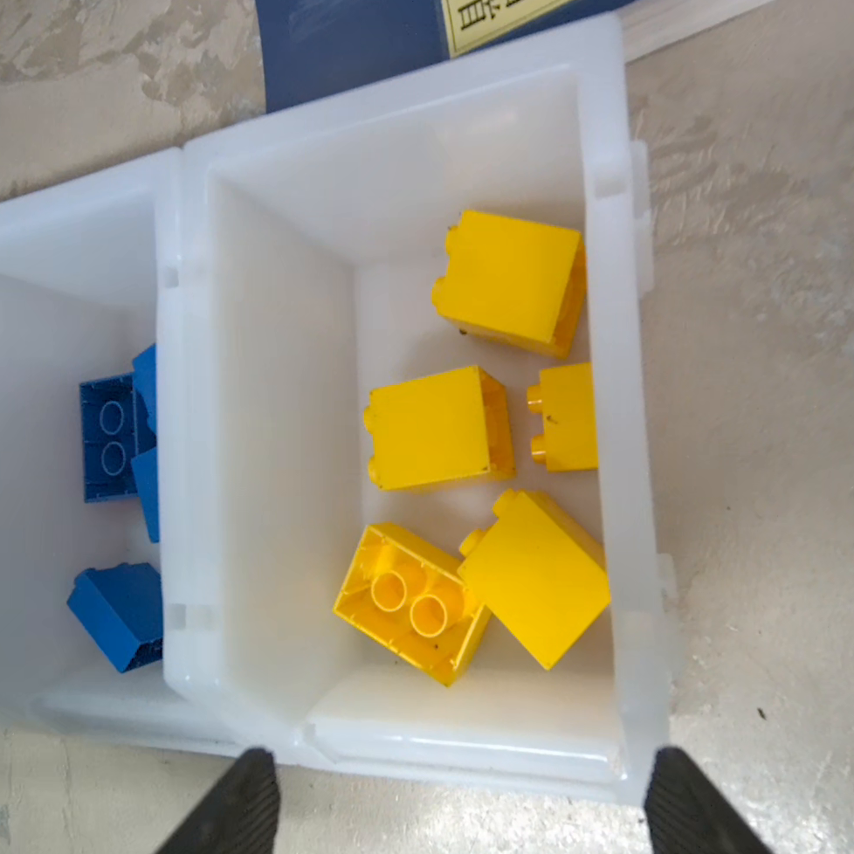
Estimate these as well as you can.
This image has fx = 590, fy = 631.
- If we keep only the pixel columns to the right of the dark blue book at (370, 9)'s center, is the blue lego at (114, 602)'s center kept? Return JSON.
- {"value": "no"}
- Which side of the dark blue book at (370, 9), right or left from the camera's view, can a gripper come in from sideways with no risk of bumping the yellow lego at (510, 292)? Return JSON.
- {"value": "left"}
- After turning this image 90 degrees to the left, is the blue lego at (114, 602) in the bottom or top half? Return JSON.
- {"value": "bottom"}
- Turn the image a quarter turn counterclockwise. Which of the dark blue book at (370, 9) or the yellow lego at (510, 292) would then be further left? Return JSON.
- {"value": "the dark blue book"}
